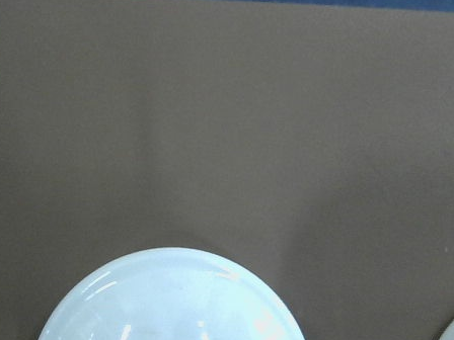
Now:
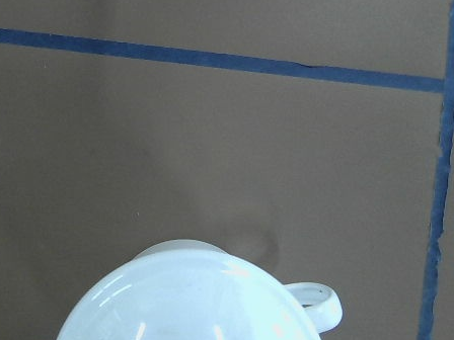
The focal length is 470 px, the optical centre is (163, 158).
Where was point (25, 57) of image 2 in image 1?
[243, 17]
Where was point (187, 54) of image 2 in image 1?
out of view
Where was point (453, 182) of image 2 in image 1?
out of view
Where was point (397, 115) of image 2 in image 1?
out of view
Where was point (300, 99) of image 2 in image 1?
out of view
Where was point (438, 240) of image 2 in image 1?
out of view
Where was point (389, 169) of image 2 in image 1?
out of view
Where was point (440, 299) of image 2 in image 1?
out of view
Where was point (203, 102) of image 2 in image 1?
out of view
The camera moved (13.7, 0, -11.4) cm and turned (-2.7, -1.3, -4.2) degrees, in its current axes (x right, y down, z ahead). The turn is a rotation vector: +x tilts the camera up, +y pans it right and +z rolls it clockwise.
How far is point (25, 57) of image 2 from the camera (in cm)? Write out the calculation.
Match in image 1: (243, 17)
Lens distortion: small
Without the rotation = (243, 17) rotated by (2.7, 1.3, 4.2) degrees = (266, -1)
Shift in x = 266 − 25 = 241 px
Pixels from centre = 266 − 163 = 103 px
Depth = (focal length × move right − pixels from centre × move ahead) / shift = (470 × 13.7 − 103 × (-11.4)) / 241 = (6439 − (-1174.2)) / 241 = 7613.2 / 241 = 31.6 cm
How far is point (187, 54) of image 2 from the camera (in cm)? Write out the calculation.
Match in image 1: out of view, so can't triangulate
Depth ≈ 31.6 cm
